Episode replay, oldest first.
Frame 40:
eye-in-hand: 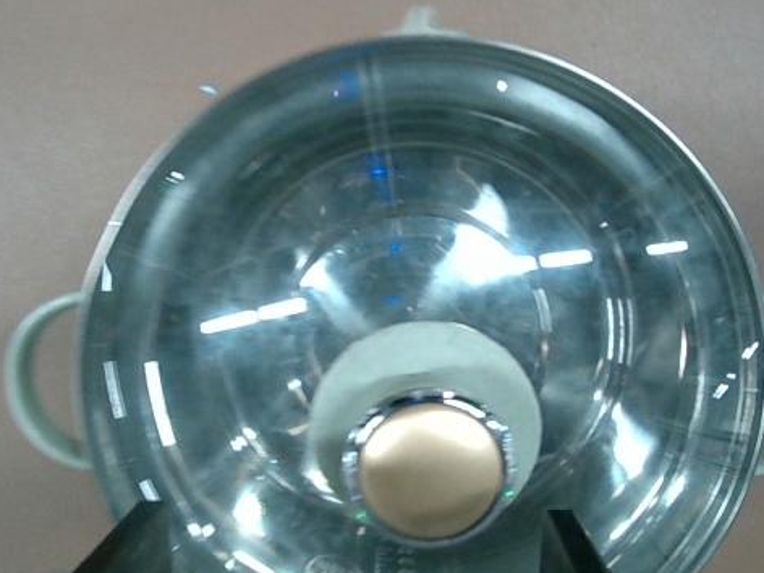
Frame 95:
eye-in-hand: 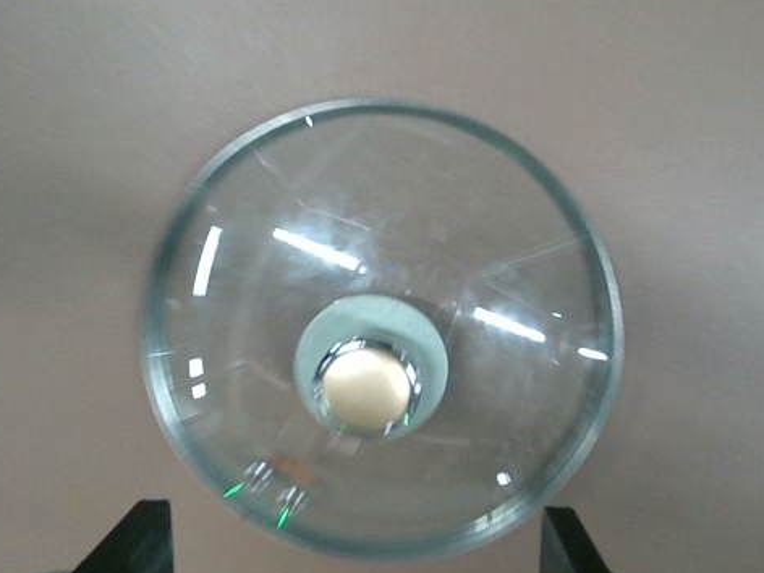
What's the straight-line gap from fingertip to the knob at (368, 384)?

10.5 cm

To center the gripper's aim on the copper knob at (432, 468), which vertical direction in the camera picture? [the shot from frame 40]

up

